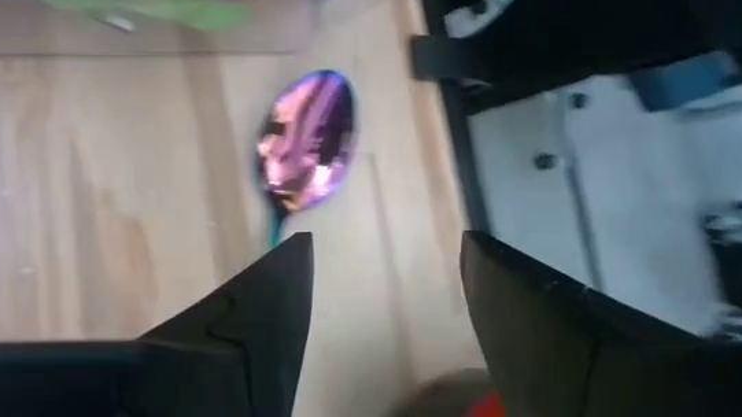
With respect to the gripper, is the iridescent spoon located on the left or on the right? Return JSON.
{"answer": "left"}
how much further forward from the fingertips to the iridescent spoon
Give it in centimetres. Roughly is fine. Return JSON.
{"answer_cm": 9}
